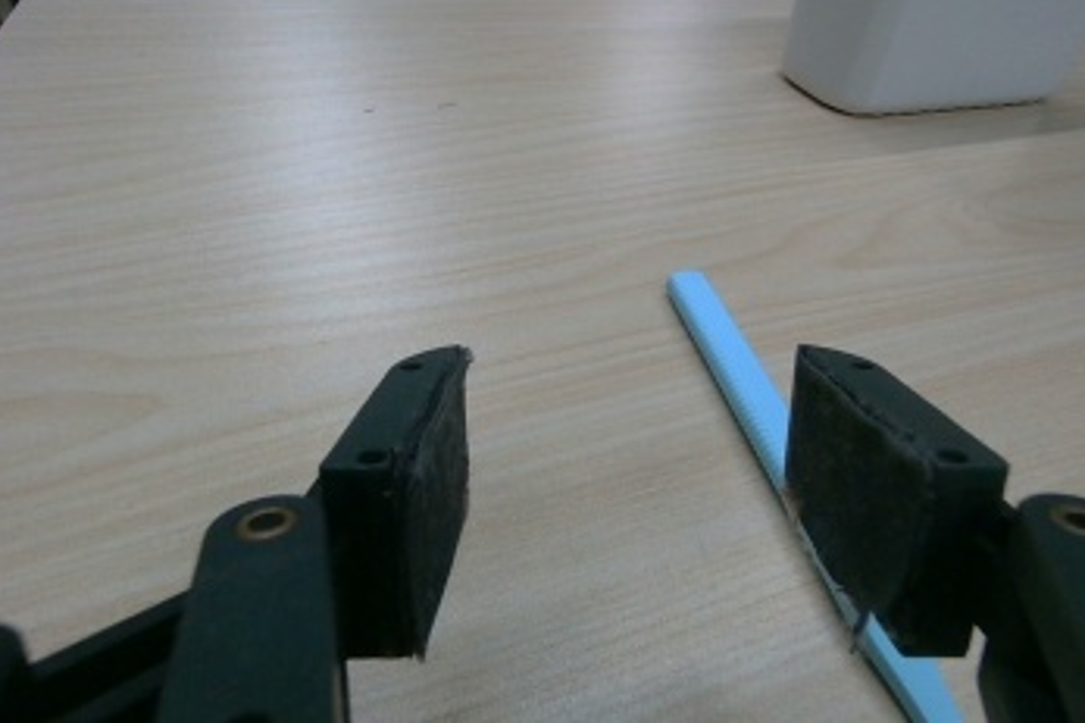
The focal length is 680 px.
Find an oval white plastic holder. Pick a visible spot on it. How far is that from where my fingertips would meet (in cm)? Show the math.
Where the fingertips would meet: pixel (633, 392), depth ≈ 11.4 cm
Oval white plastic holder: pixel (908, 42), depth ≈ 29.2 cm
Forward = object depth - fingertip depth = 29.2 - 11.4 = 17.8 cm
Right of the fingertips ≈ 13.5 cm
Down from the fingertips ≈ -14.0 cm
Distance = sqrt(forward^2 + right^2 + down^2) = sqrt(17.8^2 + 13.5^2 + (-14.0)^2) = 26.4 cm
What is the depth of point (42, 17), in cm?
31.4
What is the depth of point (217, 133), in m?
0.248
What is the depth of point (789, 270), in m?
0.217
